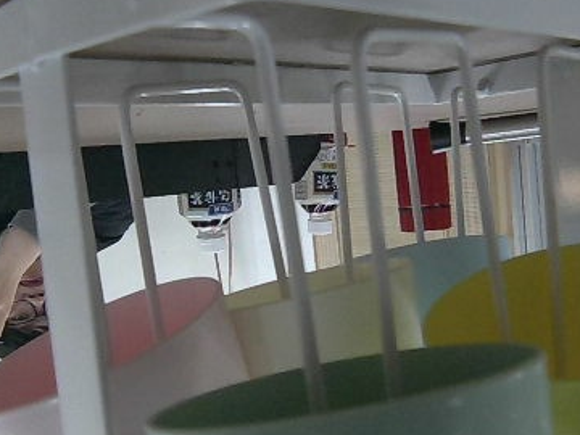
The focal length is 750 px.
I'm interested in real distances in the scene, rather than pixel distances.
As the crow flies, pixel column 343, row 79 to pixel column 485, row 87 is sixty-eight millimetres.
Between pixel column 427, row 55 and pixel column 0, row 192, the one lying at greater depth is pixel column 0, row 192.
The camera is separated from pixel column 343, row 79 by three hundred six millimetres.
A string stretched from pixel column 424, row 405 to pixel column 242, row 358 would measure one hundred three millimetres.
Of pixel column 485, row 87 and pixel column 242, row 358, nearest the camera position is pixel column 242, row 358.
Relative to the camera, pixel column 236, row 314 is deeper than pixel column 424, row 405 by one hundred six millimetres.
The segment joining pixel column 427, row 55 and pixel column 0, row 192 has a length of four hundred twenty millimetres.
